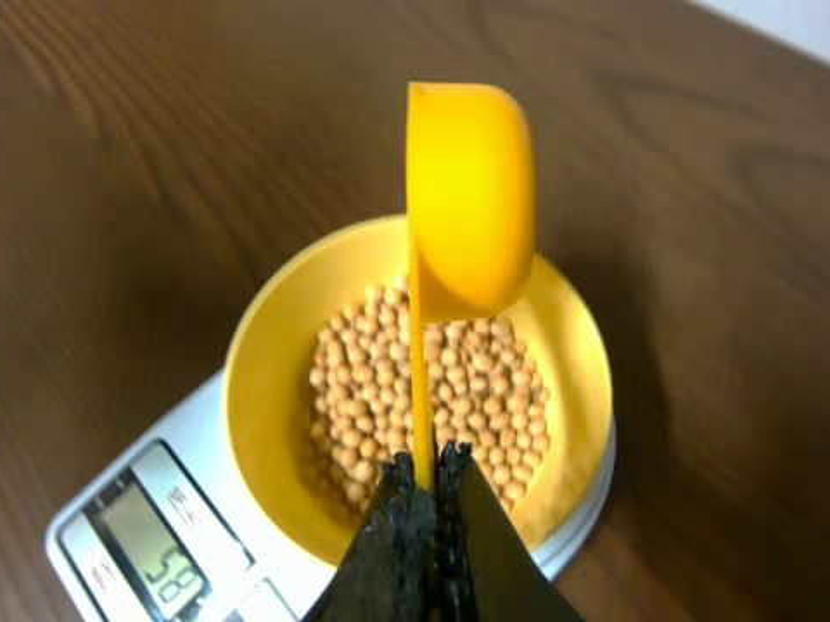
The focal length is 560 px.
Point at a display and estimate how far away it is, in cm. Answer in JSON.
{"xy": [165, 569], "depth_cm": 21.0}
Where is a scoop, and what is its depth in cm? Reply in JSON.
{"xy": [467, 144], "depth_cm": 12.6}
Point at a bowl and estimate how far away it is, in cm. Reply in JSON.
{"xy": [357, 258], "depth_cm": 20.7}
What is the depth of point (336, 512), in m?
0.183
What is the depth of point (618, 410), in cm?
24.9
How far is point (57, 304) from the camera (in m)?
0.290
